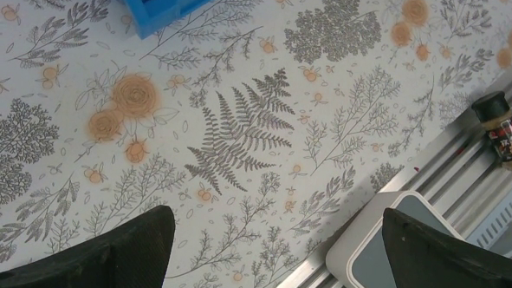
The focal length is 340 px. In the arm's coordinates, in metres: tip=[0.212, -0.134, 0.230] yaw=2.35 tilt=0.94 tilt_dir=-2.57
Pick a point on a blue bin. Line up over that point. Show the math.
Blue bin: at (157, 3)
Going straight down, the gripper lands at: (221, 198)
Error right in the picture ≈ -0.065 m
Error up in the picture ≈ 0.173 m
Picture right, in the arm's axes = (cos(yaw), sin(yaw)) = (cos(2.35), sin(2.35)) = (-0.703, 0.711)
Picture up, in the arm's axes = (-sin(yaw), cos(yaw)) = (-0.711, -0.703)
Move = error right × picture right + error up × picture up = -0.065 × (-0.703, 0.711) + 0.173 × (-0.711, -0.703) = (-0.077, -0.168) m
Goal = tip + move = (0.212, -0.134) + (-0.077, -0.168) = (0.135, -0.302) m
Length of the move = √((-0.077)² + (-0.168)²) = 0.185 m
Lined up to begin with (within 0.02 m)? 0.185 ≥ 0.02, so no
